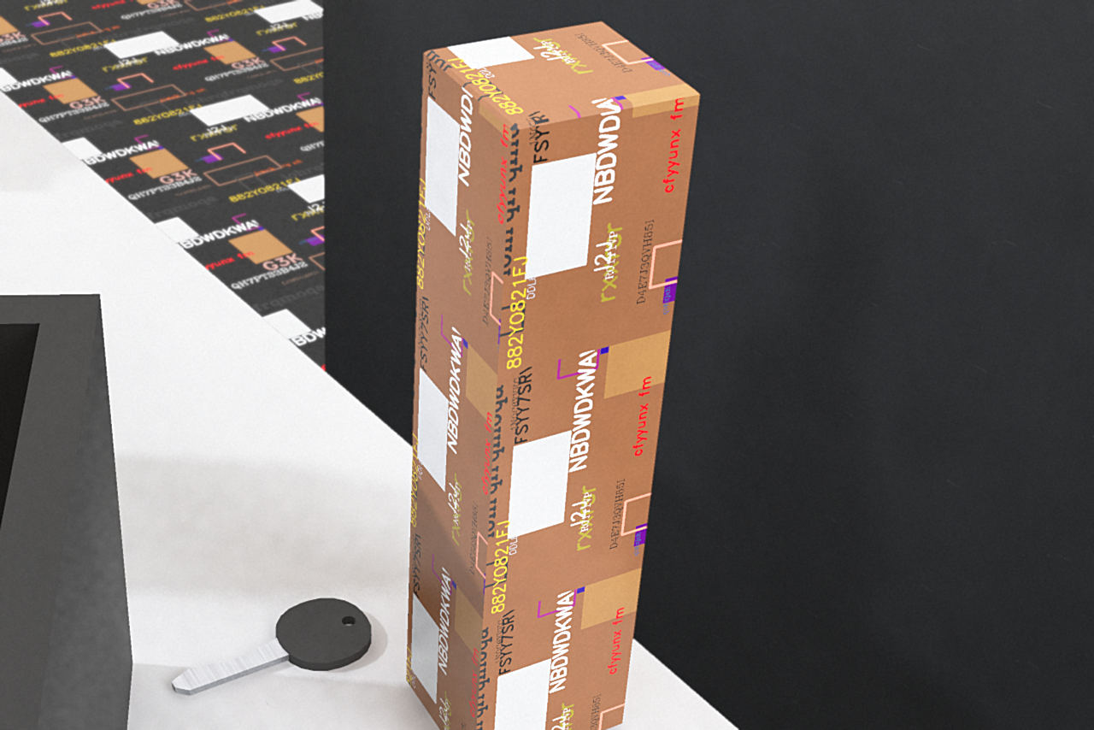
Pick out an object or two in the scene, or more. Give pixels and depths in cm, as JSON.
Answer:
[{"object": "box", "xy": [539, 370], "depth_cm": 39.7}]

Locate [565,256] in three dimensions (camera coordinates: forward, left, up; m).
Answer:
(0.383, -0.004, 0.024)

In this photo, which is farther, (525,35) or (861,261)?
(861,261)

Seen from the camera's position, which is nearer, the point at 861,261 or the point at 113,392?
the point at 113,392

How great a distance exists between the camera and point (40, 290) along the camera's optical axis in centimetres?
64.6

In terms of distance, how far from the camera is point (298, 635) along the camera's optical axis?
0.500m

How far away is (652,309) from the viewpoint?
405 mm

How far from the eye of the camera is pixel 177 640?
0.499 metres

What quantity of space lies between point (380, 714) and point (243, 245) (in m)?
1.483

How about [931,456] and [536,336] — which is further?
[931,456]

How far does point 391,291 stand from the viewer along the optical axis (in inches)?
46.90

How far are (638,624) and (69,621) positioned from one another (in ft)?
2.455

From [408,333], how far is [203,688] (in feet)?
2.353

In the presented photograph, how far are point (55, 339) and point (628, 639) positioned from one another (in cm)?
16.5

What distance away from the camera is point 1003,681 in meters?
0.845

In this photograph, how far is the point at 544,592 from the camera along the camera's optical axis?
438mm

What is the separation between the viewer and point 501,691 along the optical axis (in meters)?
0.450

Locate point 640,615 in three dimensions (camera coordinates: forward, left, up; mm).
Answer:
(1074, -57, -151)
